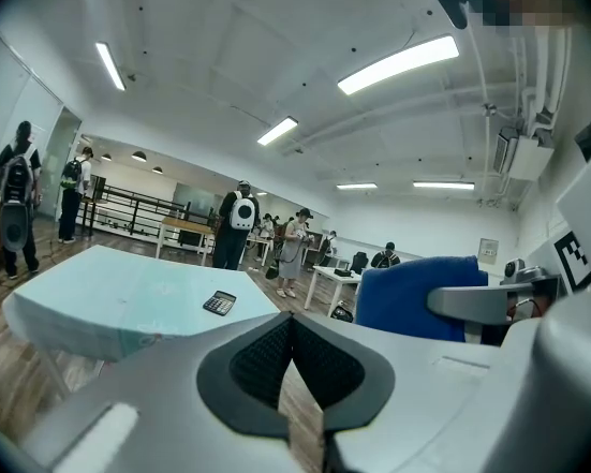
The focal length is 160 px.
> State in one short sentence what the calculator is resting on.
The calculator is on the pale table.
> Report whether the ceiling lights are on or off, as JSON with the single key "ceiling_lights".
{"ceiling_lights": "on"}
> Where along the depth axis is the calculator at (218, 301), counting from the camera in m?
0.70
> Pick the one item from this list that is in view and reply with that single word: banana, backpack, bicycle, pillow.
backpack
